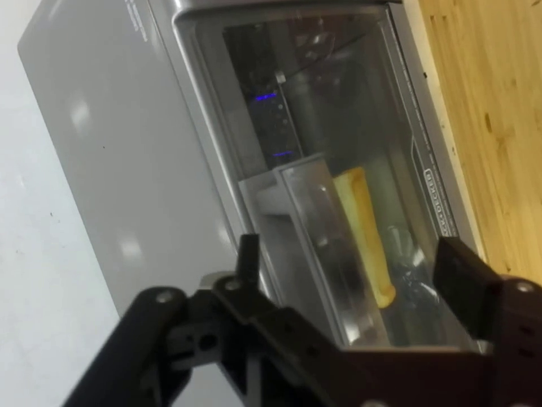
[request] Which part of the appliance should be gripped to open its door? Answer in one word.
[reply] Handle
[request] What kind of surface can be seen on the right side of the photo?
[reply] It is a light, wood-grained surface.
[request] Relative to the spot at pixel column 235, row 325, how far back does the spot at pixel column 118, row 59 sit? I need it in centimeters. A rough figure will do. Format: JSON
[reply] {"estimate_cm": 13}
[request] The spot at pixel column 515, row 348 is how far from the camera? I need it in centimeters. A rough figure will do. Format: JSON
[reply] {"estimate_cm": 9}
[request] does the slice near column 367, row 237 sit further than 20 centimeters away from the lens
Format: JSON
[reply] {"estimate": true}
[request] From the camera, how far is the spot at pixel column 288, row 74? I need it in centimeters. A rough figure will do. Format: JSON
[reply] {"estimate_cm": 36}
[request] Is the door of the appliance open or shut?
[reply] It looks shut.
